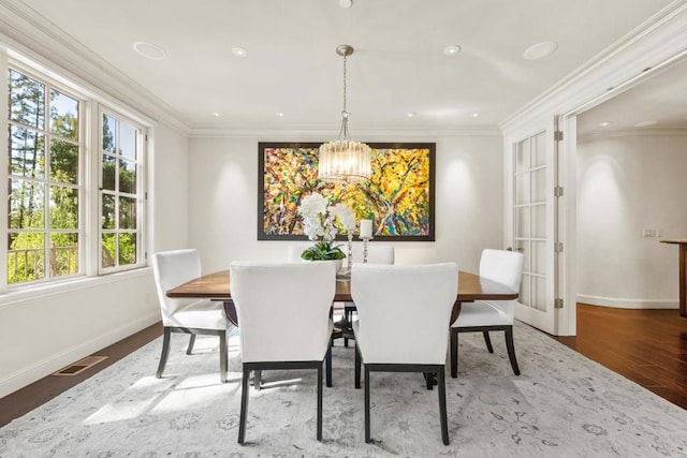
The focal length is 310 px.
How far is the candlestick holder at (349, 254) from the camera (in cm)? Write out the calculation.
Edge pixels: (352, 230), (343, 278)
Real size ≈ 38.3 cm
Size in pixels = √((352 − 343)² + (278 − 230)²) = 49 px
Distance from the camera = focal length × real size ÷ size in pixels = 310 × 38.3 ÷ 49 = 242.3 cm
